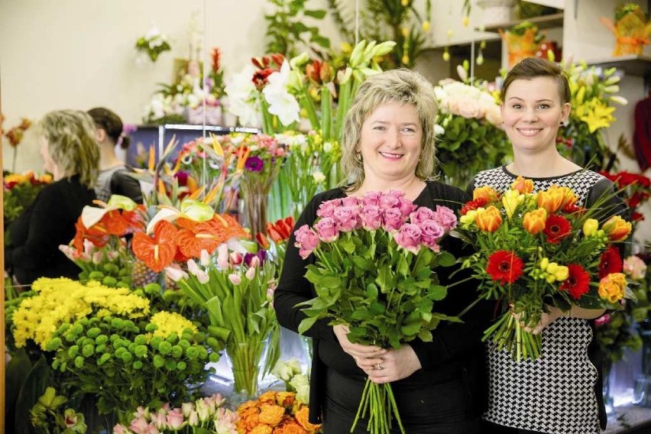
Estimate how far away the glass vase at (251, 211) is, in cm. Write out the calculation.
Edges: (254, 191), (253, 238)
Real span: about 15.0 cm
Apparent span = sqrt((254 - 253)^2 + (238 - 191)^2) = 47 px
Focal length: about 810 px
Depth = focal length * real span / apparent span = 810 * 15.0 / 47 = 258.5 cm
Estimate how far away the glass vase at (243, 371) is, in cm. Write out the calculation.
Edges: (251, 338), (242, 395)
Real span: about 16.5 cm
Apparent span = sqrt((251 - 242)^2 + (395 - 338)^2) = 58 px
Depth = focal length * real span / apparent span = 810 * 16.5 / 58 = 230.4 cm
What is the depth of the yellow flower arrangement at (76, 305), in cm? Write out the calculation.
Edges: (14, 343), (147, 299)
Real span: about 37.6 cm
Apparent span = sqrt((147 - 14)^2 + (343 - 299)^2) = 140 px
Depth = focal length * real span / apparent span = 810 * 37.6 / 140 = 217.5 cm
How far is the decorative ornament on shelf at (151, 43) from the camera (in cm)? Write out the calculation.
Edges: (138, 53), (163, 34)
Real span: about 9.9 cm
Apparent span = sqrt((163 - 138)^2 + (53 - 34)^2) = 31 px
Depth = focal length * real span / apparent span = 810 * 9.9 / 31 = 258.7 cm
